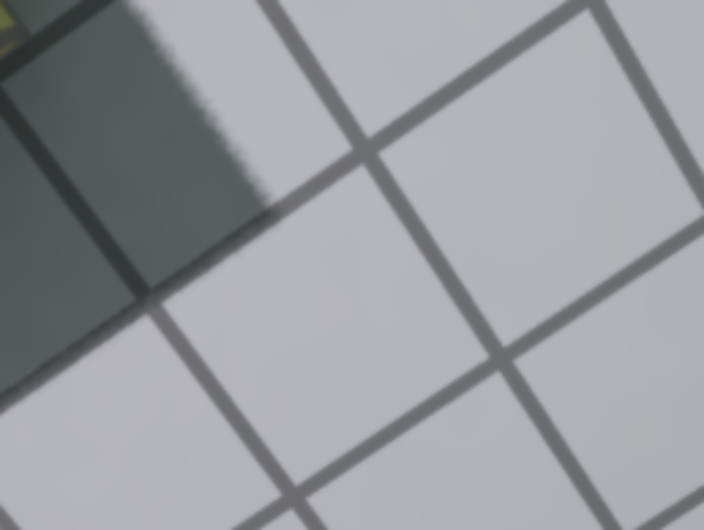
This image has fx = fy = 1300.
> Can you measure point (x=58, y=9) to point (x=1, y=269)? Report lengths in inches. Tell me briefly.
Around 1.8 inches, point to point.
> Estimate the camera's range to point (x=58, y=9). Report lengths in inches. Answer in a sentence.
That's 8.7 inches.
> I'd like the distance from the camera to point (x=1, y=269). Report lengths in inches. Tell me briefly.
About 9.0 inches from the camera.
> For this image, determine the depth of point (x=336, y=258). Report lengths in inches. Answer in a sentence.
It's about 9.3 inches away.
